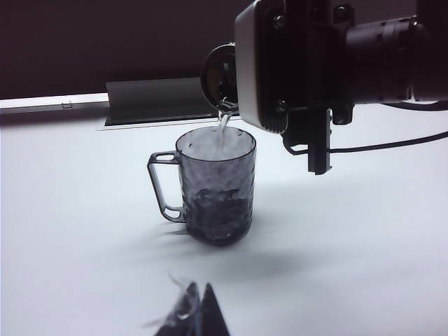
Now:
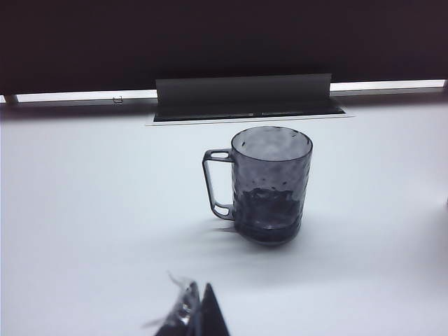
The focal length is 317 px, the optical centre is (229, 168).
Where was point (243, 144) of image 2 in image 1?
[190, 145]
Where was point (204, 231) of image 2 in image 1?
[155, 235]
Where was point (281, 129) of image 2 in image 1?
[227, 128]
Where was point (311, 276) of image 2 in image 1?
[261, 272]
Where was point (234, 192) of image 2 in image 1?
[183, 194]
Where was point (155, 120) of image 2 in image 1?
[105, 124]
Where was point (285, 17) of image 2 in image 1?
[233, 17]
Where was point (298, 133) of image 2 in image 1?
[243, 132]
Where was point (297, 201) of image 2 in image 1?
[245, 199]
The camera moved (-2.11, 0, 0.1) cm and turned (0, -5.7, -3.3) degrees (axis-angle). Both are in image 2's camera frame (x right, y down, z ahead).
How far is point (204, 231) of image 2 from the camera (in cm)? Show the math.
In image 1: (155, 235)
Lens distortion: small
With the camera's turn undone = (155, 235) rotated by (0, 5.7, 3.3) degrees = (184, 230)
Shift in x = 184 - 204 = -20 px
Pixels from centre = 184 - 229 = -45 px
Depth = (focal length * move right - pixels from centre * move ahead) / shift = (317 * (-2.11) - (-45) * 0.1) / (-20) = (-668.87 - (-4.5)) / (-20) = -664.37 / (-20) = 33.2 cm
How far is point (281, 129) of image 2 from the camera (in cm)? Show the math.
In image 1: (227, 128)
Lens distortion: small
With the camera's turn undone = (227, 128) rotated by (0, 5.7, 3.3) degrees = (261, 129)
Shift in x = 261 - 281 = -20 px
Pixels from centre = 261 - 229 = 32 px
Depth = (focal length * move right - pixels from centre * move ahead) / shift = (317 * (-2.11) - 32 * 0.1) / (-20) = (-668.87 - 3.2) / (-20) = -672.07 / (-20) = 33.6 cm
